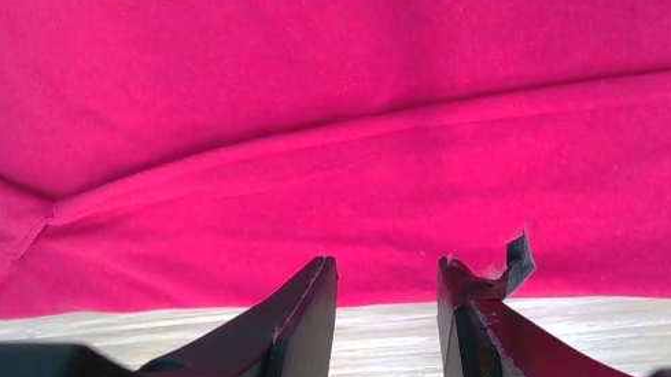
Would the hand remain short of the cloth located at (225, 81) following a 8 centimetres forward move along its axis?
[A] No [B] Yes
B
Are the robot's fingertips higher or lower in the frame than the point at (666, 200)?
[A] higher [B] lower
B
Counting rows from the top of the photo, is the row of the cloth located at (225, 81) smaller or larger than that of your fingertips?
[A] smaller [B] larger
A
